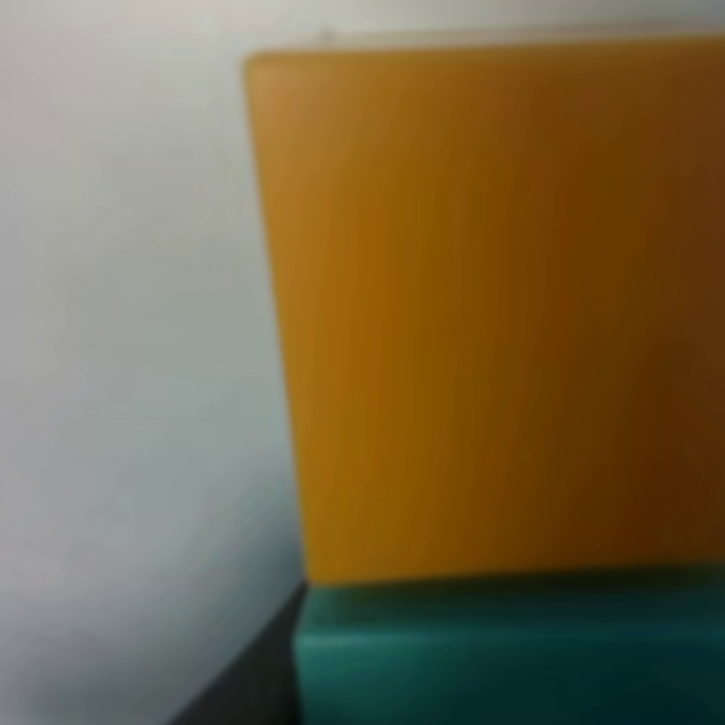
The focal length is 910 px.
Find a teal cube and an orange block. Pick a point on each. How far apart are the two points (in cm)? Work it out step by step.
Teal cube: at (683, 645), depth ≈ 9.0 cm
Orange block: at (552, 249), depth ≈ 7.6 cm
Difference across the image ≈ 4.0 cm
Depth difference = 9.0 − 7.6 = 1.4 cm
Straight-line distance = √(difference across the image² + depth difference²) = √(4.0² + 1.4²) = 4.2 cm
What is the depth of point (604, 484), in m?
0.085
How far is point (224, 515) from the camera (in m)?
0.124
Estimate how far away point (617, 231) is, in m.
0.076
